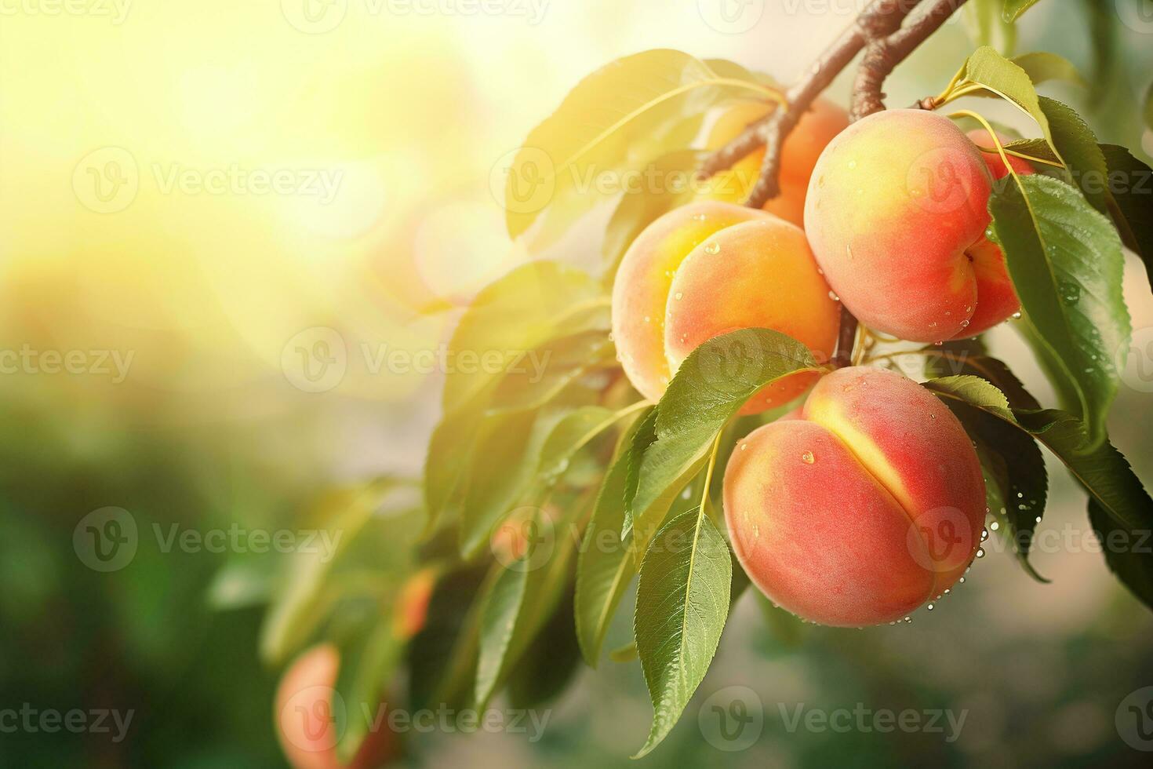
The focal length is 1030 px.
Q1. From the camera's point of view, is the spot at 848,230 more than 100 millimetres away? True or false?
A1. true

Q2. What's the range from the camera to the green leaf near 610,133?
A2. 369 millimetres

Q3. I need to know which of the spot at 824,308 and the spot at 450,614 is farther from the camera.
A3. the spot at 450,614

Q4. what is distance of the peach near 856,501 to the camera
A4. 259 millimetres

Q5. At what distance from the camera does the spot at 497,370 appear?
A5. 396 millimetres

